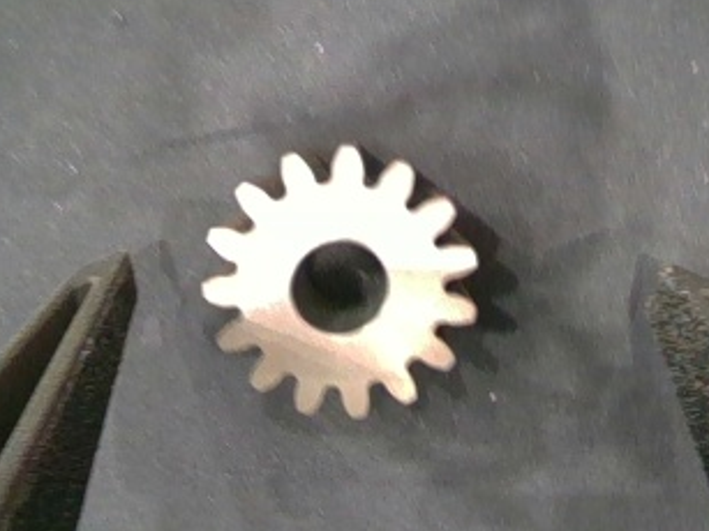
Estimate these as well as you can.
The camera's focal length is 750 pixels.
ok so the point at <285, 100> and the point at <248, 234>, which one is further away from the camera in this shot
point at <285, 100>

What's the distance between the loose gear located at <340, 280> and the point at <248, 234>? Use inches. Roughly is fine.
1

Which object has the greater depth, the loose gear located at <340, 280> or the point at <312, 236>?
loose gear located at <340, 280>

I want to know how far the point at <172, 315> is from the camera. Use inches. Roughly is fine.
6

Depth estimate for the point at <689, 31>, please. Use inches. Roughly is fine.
5

